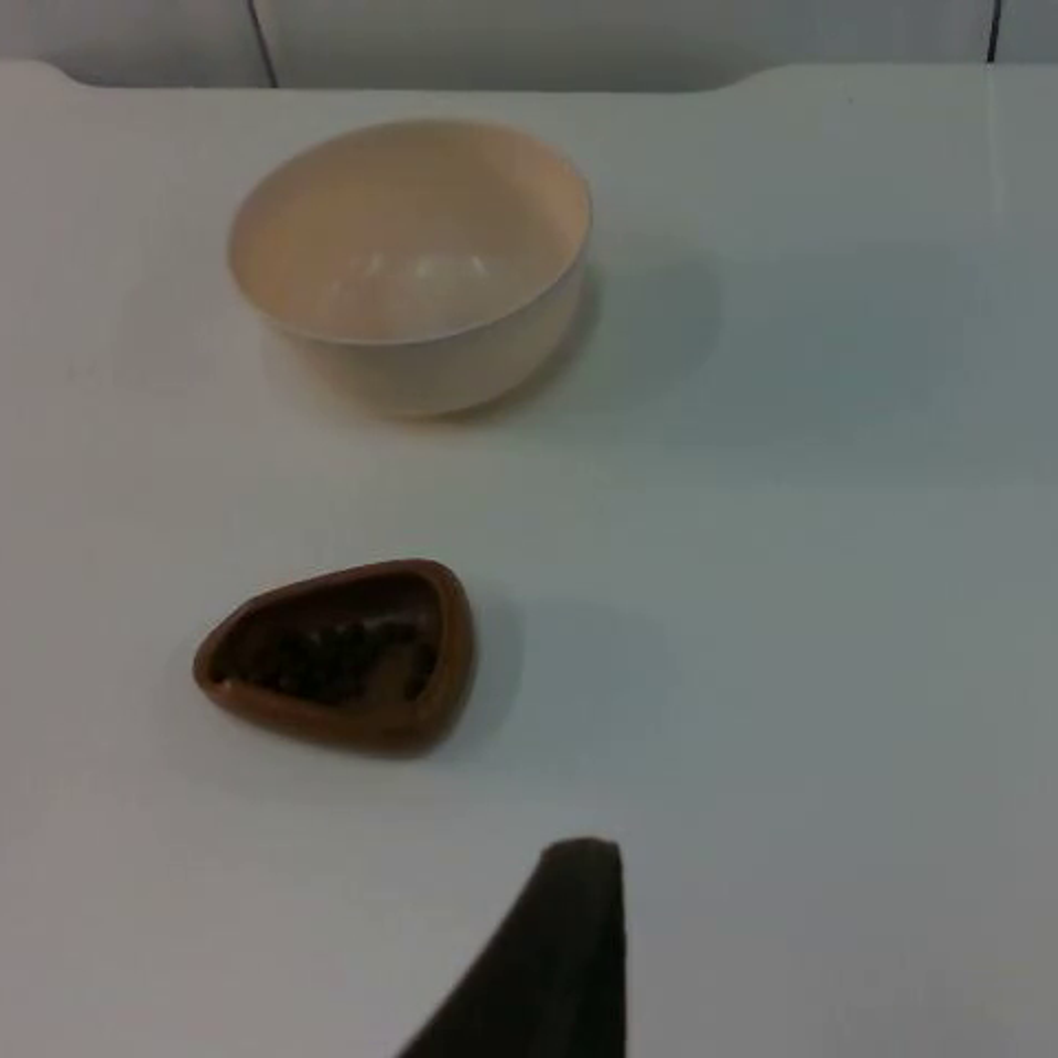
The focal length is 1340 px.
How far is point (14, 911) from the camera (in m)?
0.43
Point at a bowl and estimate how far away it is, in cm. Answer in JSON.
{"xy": [408, 252], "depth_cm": 60.6}
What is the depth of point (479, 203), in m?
0.59
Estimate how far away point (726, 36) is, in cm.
71.8
